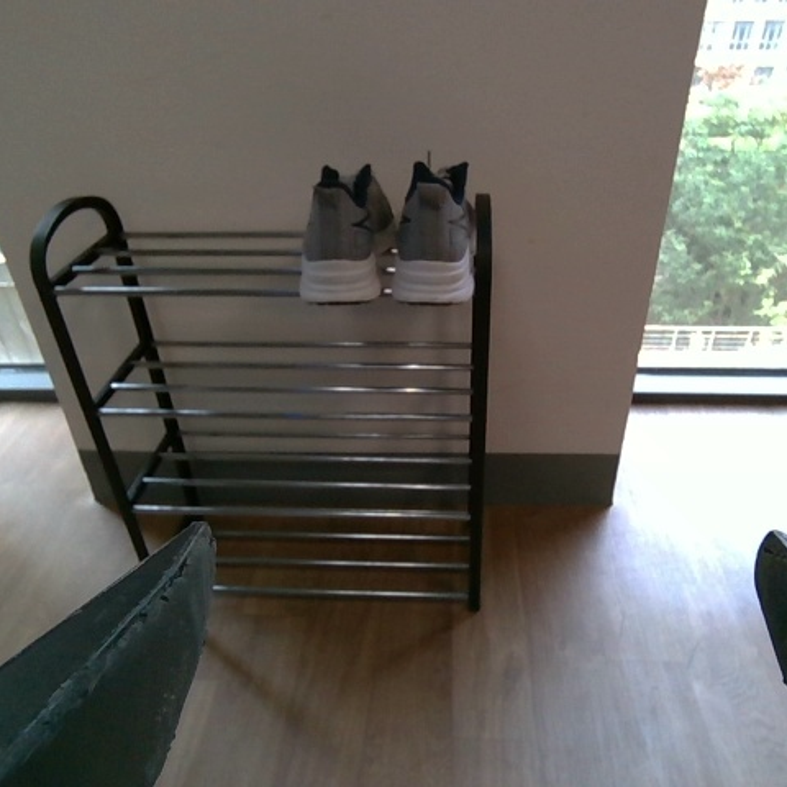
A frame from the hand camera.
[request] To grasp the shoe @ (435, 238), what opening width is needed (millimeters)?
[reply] 76 millimetres
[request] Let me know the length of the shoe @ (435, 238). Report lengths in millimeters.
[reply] 126 millimetres
